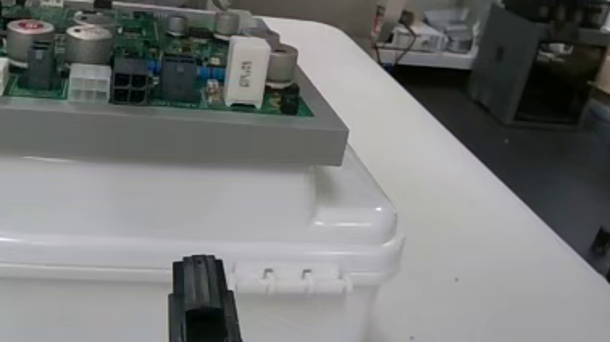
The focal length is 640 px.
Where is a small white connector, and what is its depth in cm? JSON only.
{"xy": [81, 81], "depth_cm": 23.0}
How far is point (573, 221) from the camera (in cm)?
203.6
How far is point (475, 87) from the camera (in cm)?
297.9
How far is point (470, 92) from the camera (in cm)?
305.7
